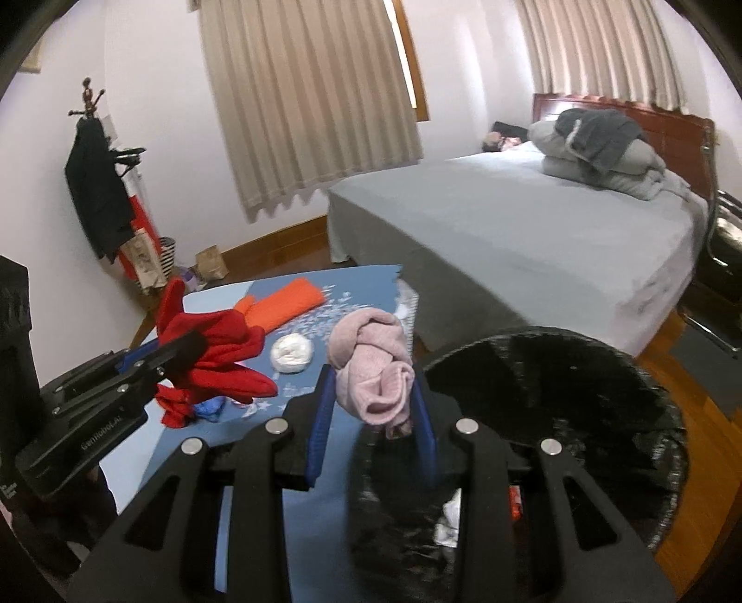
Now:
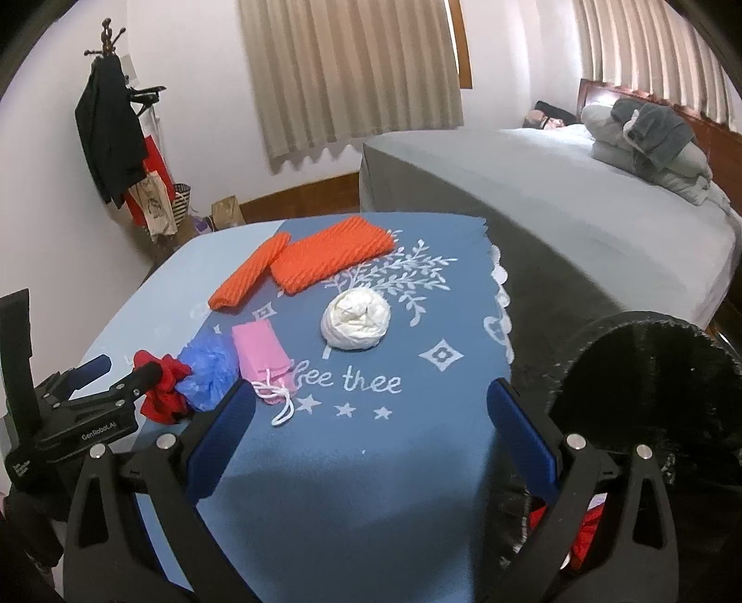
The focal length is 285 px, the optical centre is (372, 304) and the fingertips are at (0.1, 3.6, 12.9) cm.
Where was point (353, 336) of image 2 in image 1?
[288, 364]
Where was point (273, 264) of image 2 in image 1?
[244, 318]
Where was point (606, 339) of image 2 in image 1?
[464, 353]
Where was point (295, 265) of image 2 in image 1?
[258, 319]
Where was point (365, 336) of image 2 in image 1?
[295, 364]
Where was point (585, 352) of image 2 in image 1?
[439, 364]
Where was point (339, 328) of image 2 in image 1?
[279, 360]
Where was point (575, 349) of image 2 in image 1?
[431, 363]
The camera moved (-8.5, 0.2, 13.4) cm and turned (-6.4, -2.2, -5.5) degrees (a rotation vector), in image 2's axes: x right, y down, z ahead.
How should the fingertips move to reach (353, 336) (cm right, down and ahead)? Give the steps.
In image 1: (288, 364)
Lens distortion: too large to triangulate
Estimated depth ≈ 22.1 cm
Right of the camera = (x − centre x) × depth ÷ focal length = (353 − 372) × 22.1 ÷ 285 = -1.5 cm
Down from the camera = (y − centre y) × depth ÷ focal length = (336 − 304) × 22.1 ÷ 285 = 2.5 cm
From the fingertips = (right, down, depth) − fingertips = (-1.5, 2.5, 22.1) − (0.1, 3.6, 12.9) = (-1.6, -1.1, 9.2) cm
Between the fingers? no
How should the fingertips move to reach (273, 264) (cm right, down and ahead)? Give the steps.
In image 1: (244, 318)
Lens distortion: too large to triangulate
Estimated depth ≈ 33.4 cm
Right of the camera ≈ -12.3 cm
Down from the camera ≈ -4.9 cm
From the fingertips = (right, down, depth) − fingertips = (-12.3, -4.9, 33.4) − (0.1, 3.6, 12.9) = (-12.4, -8.5, 20.5) cm
Between the fingers? no
